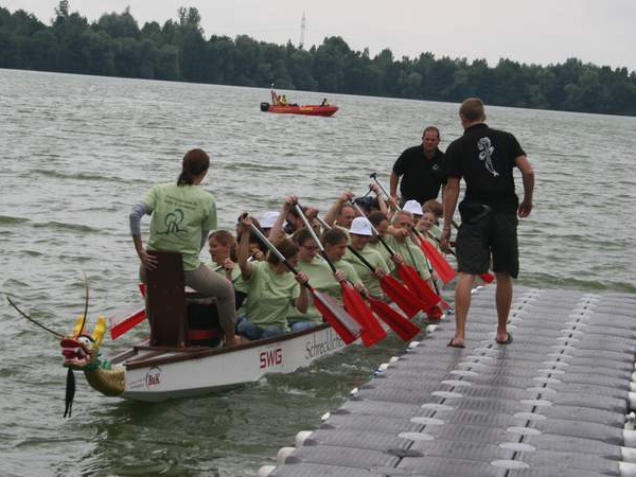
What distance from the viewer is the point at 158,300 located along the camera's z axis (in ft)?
31.8

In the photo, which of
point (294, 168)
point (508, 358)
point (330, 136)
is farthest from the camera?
point (330, 136)

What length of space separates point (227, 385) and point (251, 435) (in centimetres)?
78

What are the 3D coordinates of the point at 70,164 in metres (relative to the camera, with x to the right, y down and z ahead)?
(-7.02, -2.09, 33.35)

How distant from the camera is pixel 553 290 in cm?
1447

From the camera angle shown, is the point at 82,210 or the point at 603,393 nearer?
the point at 603,393

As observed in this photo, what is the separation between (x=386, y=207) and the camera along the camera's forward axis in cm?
1585

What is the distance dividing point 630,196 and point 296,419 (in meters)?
28.7

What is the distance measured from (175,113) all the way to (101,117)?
37.9 ft

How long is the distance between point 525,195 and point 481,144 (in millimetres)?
578

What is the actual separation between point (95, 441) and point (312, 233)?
3224 millimetres

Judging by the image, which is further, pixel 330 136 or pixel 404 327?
pixel 330 136

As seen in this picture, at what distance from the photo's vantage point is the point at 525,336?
11.5 meters

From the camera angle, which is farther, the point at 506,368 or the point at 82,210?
the point at 82,210

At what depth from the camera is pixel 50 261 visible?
58.5 ft

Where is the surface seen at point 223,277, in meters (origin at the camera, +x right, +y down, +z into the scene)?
(-0.81, 0.33, 10.01)

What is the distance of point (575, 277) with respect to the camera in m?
20.2

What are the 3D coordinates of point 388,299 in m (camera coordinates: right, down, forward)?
(0.79, 0.68, 13.22)

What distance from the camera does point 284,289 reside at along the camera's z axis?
36.4ft

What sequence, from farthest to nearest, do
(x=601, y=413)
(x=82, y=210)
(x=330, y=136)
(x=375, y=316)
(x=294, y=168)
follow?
(x=330, y=136)
(x=294, y=168)
(x=82, y=210)
(x=375, y=316)
(x=601, y=413)

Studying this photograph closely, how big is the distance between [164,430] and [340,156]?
121 ft

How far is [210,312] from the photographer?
1027cm

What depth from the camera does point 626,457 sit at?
778 cm
